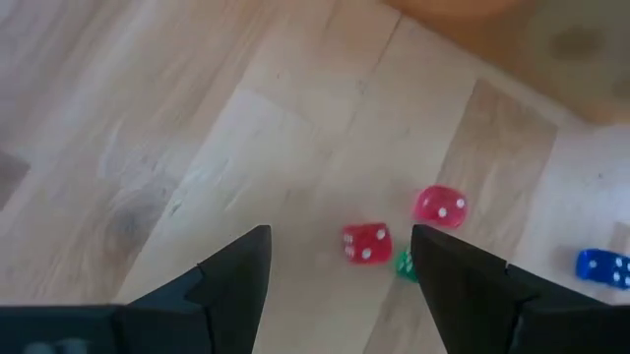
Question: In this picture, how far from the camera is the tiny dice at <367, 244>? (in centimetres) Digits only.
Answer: 11

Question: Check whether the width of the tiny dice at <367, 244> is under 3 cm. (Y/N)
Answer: Y

